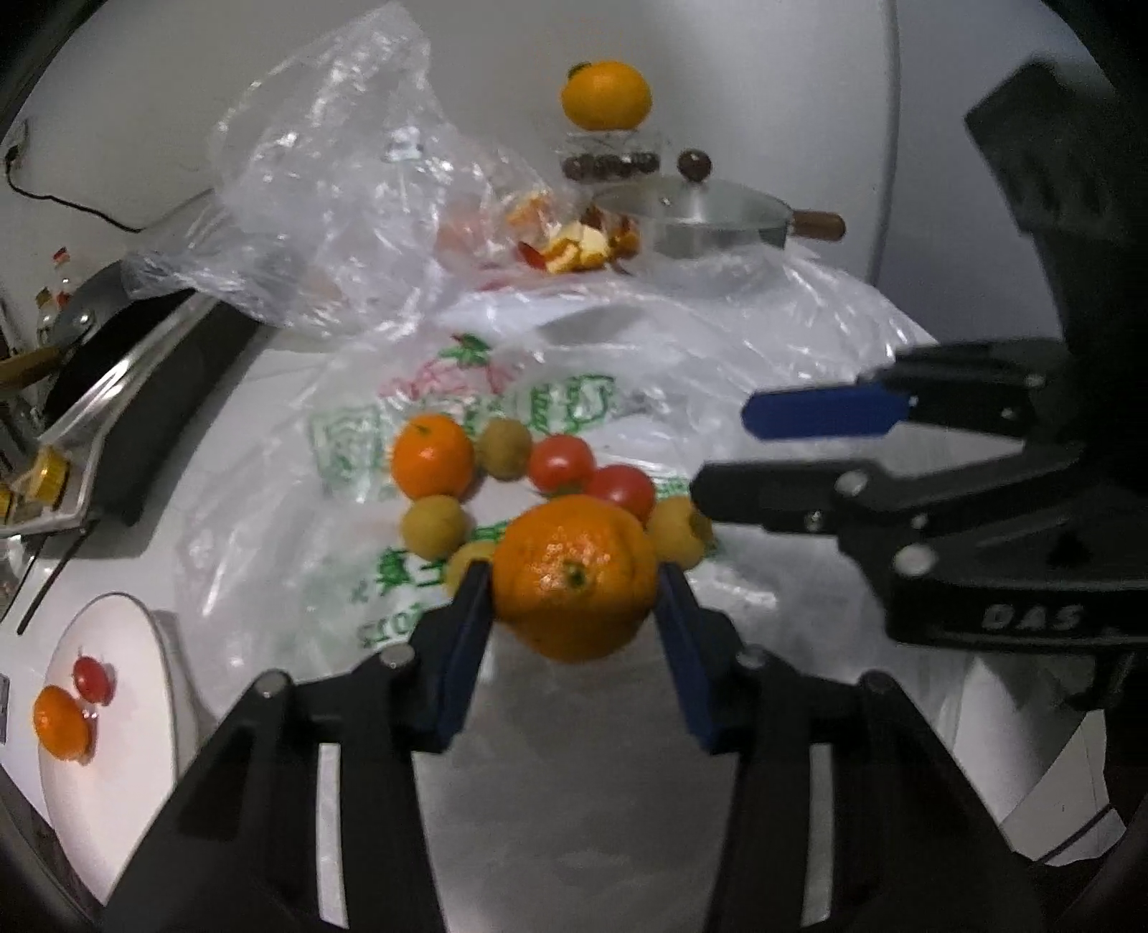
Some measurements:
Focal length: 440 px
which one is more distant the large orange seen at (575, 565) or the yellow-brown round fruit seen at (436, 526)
yellow-brown round fruit
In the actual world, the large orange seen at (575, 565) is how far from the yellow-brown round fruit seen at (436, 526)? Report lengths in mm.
84
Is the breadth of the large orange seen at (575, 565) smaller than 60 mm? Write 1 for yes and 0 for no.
1
